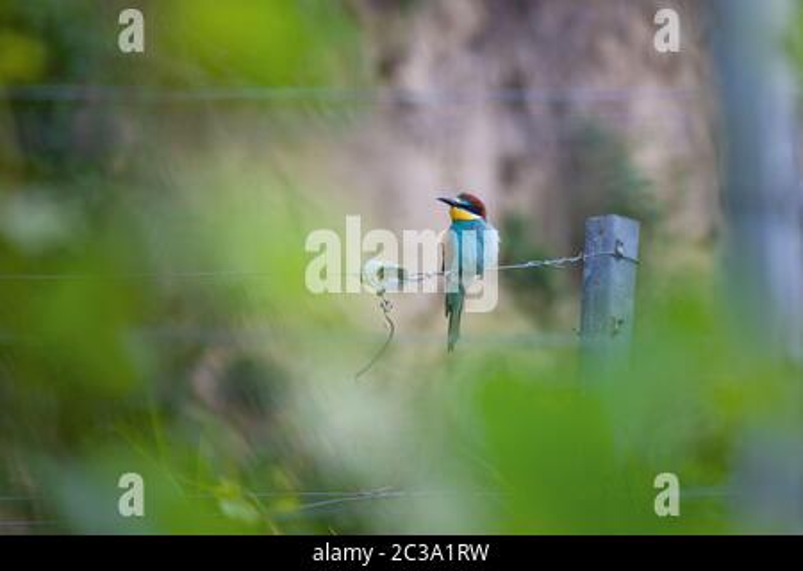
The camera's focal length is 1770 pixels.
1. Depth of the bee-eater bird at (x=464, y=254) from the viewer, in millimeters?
about 2793mm
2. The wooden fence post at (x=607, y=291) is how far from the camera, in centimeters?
about 257.8cm
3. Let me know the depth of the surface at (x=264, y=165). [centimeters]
about 296.9cm
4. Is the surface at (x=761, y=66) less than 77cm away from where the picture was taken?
nope
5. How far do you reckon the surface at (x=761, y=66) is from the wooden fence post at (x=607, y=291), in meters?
about 0.755m
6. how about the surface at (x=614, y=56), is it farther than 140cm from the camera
yep
